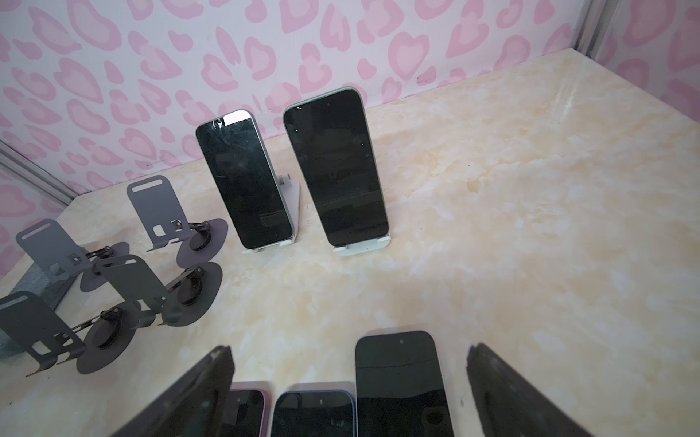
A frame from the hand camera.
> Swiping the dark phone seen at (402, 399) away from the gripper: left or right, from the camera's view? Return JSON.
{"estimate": "right"}
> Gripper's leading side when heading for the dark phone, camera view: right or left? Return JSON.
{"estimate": "right"}
